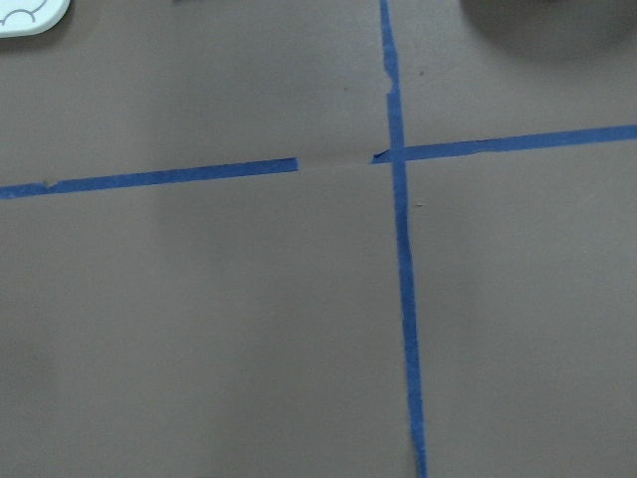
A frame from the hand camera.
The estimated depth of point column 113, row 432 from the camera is 333 mm.
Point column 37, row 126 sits 358 mm from the camera.
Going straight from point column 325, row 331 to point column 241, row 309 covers 63 mm.
